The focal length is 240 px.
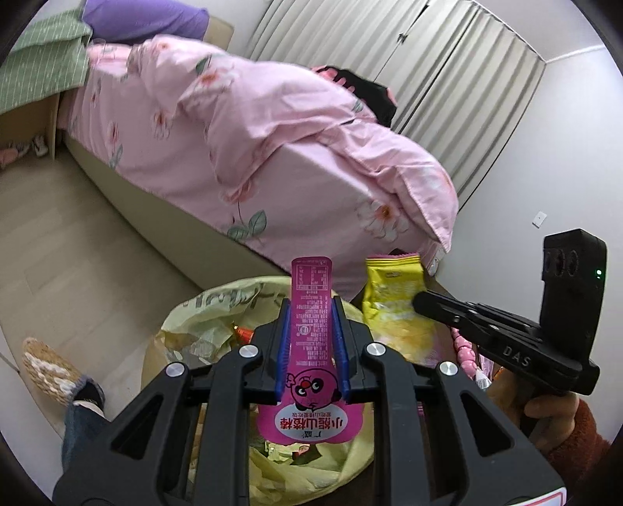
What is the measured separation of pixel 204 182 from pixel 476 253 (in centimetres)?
170.0

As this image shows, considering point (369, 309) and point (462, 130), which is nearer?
point (369, 309)

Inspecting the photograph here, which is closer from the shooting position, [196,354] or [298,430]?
[298,430]

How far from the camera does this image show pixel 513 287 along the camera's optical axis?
906mm

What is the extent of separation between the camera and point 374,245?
1.541ft

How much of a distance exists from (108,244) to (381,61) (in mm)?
2384

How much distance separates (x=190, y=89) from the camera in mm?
340

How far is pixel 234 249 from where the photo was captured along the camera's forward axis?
58.2cm

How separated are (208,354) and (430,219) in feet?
1.29

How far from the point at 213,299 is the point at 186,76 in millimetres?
475

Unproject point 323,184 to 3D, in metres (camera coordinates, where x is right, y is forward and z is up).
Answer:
(0.029, 0.451, 0.125)

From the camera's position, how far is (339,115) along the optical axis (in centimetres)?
48.5

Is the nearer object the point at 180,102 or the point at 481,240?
the point at 180,102

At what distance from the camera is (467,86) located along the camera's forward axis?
1.43 m

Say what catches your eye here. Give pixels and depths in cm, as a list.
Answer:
- flat pink snack wrapper [309,350]: 9.7 cm
- chip bag [393,296]: 18.1 cm
- pink floral duvet [272,129]: 41.1 cm
- yellow plastic trash bag [218,311]: 18.2 cm

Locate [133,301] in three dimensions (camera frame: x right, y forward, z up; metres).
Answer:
(-0.539, 0.578, -0.160)

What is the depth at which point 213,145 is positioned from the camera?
0.39 meters

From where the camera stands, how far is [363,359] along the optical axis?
0.07m
